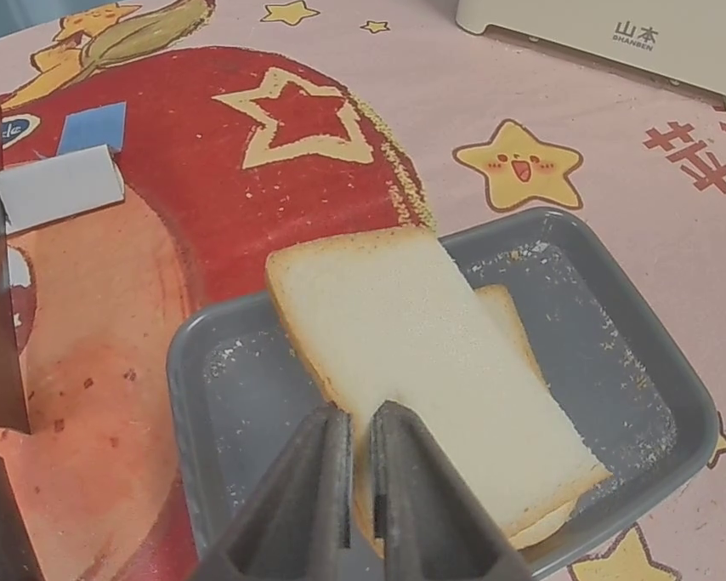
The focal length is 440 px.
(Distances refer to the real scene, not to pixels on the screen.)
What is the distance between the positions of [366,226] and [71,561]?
0.511 feet

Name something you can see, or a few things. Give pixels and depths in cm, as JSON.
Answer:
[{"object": "grey tray", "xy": [648, 350], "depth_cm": 14.2}, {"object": "tilted bread slice", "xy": [418, 339], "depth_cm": 9.7}]

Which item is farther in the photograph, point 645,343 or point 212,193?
point 212,193

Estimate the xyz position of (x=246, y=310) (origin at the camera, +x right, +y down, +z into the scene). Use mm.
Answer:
(-38, 7, 147)

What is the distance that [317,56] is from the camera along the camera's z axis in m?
0.242

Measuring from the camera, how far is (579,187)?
19.0 cm

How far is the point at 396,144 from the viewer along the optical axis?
20.2 centimetres

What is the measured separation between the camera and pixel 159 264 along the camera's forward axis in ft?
0.550

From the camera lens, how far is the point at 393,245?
103mm

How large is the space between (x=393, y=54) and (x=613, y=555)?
264mm

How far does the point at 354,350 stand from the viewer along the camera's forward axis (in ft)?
0.307

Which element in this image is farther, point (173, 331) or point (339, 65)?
point (339, 65)

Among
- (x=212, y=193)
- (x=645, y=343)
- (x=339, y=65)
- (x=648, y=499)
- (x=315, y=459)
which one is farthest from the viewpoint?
(x=339, y=65)

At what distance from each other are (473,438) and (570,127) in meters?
0.187

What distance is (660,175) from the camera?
0.195 metres

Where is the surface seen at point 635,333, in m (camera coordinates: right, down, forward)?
(0.096, 0.018, 0.146)

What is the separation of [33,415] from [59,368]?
1.9cm

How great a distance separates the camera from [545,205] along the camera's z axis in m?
0.184
